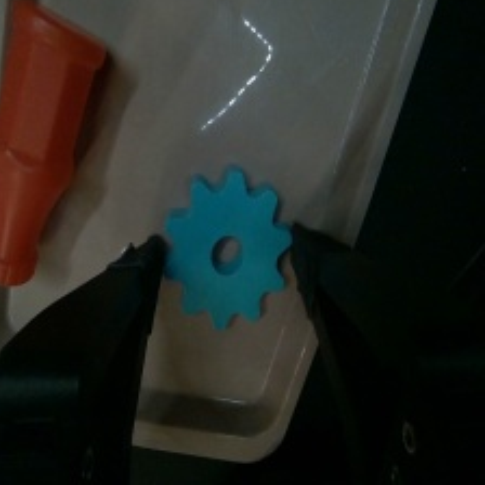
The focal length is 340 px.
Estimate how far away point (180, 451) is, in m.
0.16
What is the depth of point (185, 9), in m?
0.13
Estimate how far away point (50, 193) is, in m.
0.12
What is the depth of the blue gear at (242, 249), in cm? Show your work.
Real size ~ 4.5 cm
Endpoints: (175, 246), (283, 251)
Size in pixels = sqrt((283 - 175)**2 + (251 - 246)**2) = 108 px
Depth = focal length * real size / size in pixels = 340 * 4.5 / 108 = 14.2 cm
